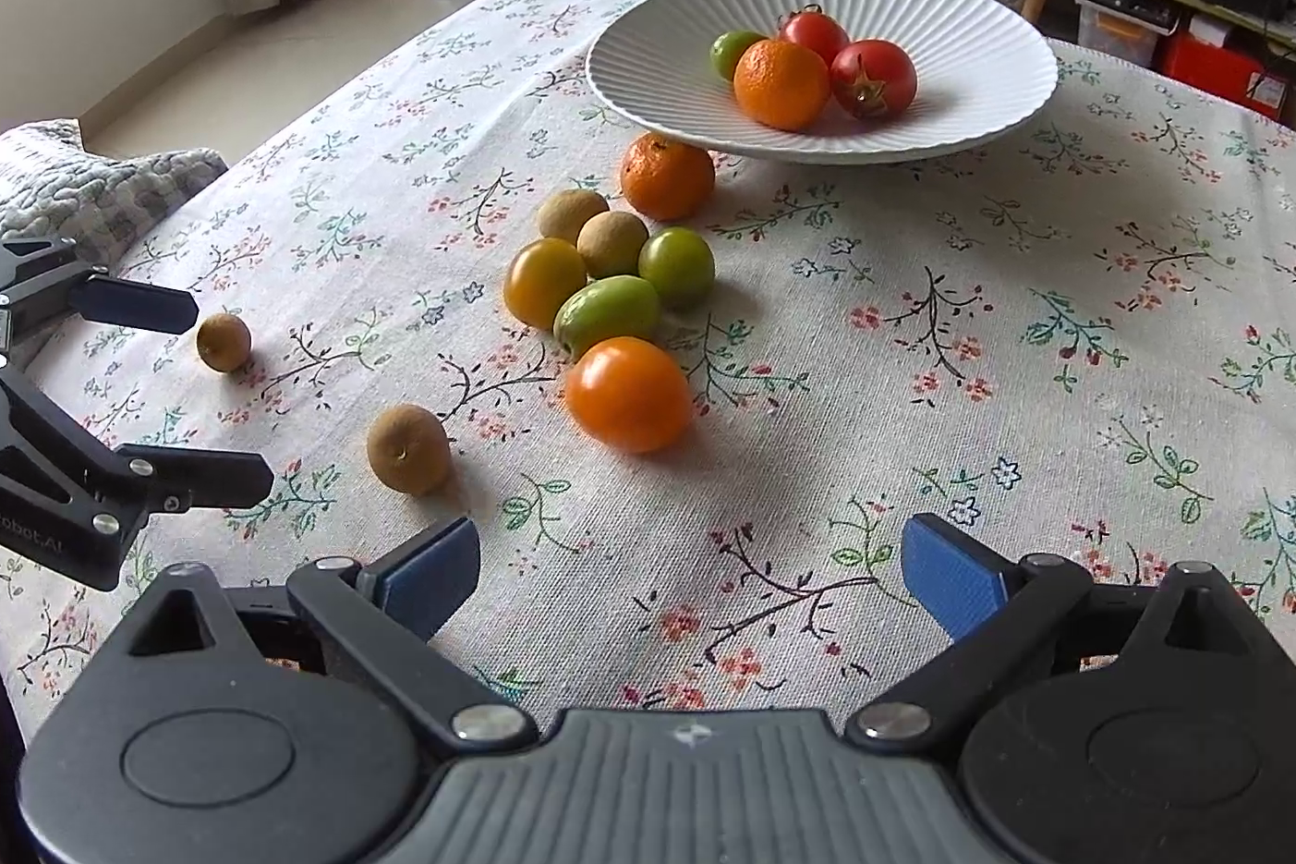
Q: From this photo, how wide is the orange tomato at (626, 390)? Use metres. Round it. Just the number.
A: 0.04
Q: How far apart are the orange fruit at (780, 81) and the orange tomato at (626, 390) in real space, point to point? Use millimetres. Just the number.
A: 154
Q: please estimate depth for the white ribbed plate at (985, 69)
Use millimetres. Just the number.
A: 275
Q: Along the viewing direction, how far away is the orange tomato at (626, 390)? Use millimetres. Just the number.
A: 186
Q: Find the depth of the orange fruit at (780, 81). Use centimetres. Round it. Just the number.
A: 26
